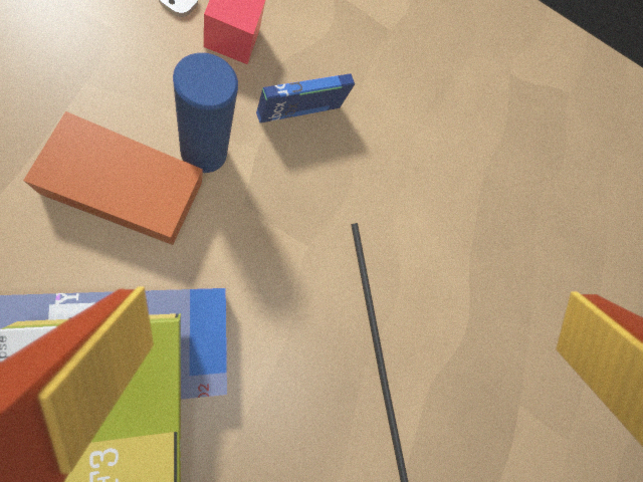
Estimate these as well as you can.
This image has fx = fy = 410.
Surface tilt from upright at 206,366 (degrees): 90
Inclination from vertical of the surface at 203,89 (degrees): 90
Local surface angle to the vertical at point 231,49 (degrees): 0
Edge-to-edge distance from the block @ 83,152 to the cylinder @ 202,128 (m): 0.004
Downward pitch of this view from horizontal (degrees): 70
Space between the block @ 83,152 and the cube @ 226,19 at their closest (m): 0.081
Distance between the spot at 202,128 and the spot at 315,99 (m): 0.088
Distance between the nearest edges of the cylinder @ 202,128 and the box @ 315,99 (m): 0.026
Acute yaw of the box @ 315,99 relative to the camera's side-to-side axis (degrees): 20
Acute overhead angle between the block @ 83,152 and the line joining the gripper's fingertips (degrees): 18
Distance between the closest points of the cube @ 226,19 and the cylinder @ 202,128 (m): 0.053
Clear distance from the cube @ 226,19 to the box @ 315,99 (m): 0.033
